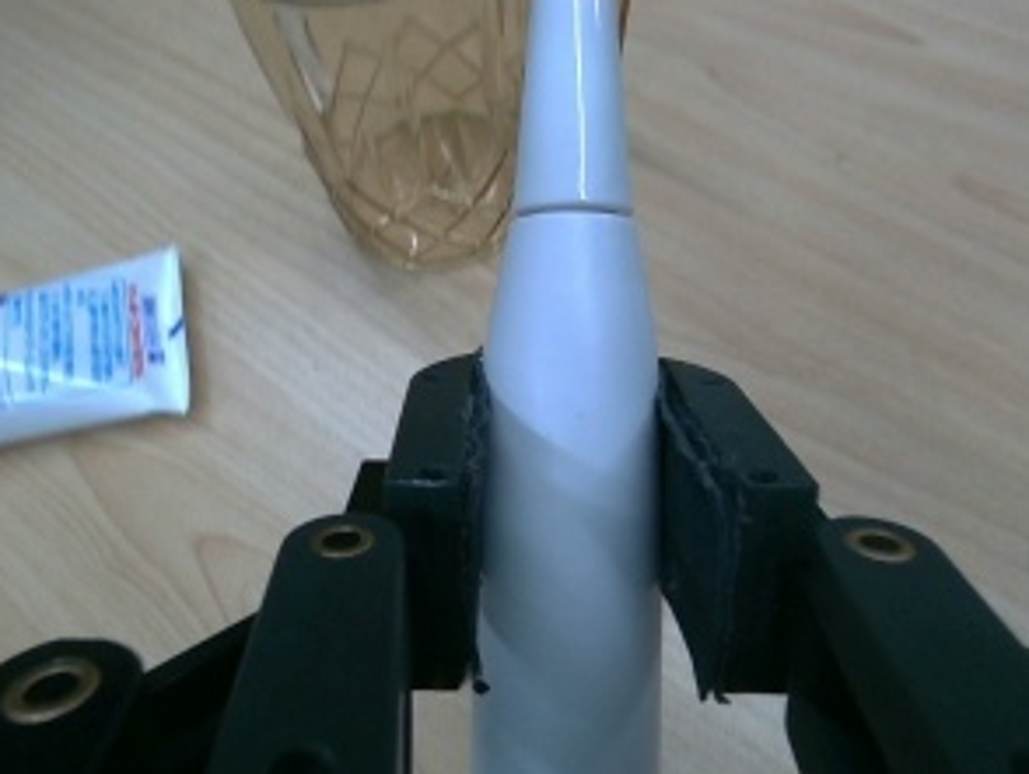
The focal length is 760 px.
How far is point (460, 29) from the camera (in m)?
0.168
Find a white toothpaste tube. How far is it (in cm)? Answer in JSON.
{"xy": [57, 358], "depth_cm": 21.9}
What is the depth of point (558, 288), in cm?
9.2
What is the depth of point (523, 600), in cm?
9.0
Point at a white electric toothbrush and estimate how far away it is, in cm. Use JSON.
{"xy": [568, 607], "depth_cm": 8.9}
